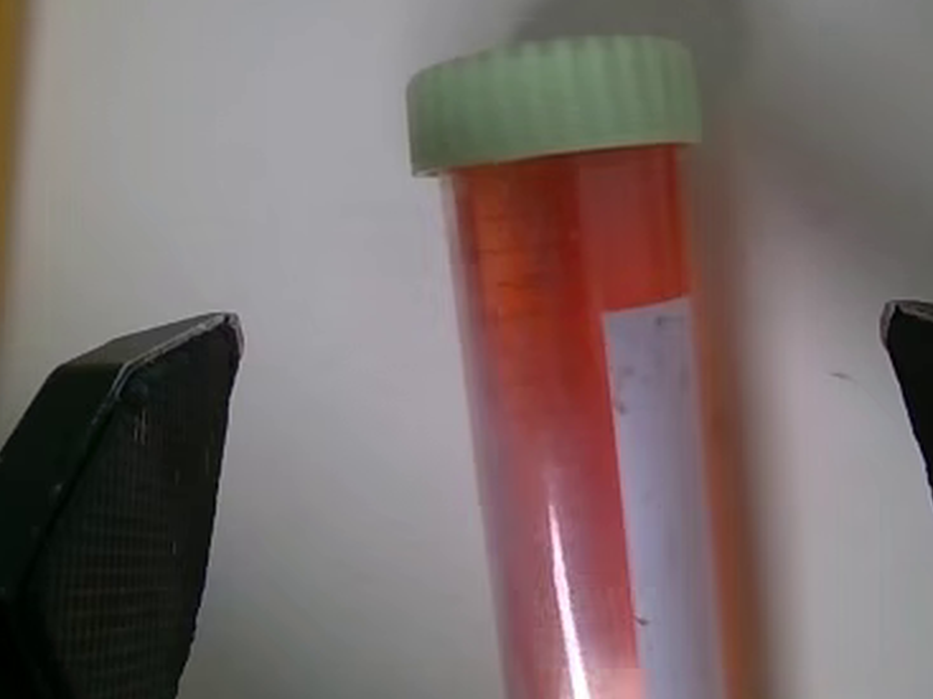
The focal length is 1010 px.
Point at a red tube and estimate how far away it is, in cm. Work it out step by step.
Pixel: (585, 430)
Edge pixels: (470, 413), (704, 394)
Size in pixels = √((704 - 470)² + (413 - 394)²) = 235 px
Physical size ≈ 2.8 cm
Depth = focal length · physical size / size in pixels = 1010 · 2.8 / 235 = 12.0 cm
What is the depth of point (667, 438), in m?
0.114
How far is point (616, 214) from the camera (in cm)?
11.0
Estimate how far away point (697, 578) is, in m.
0.118
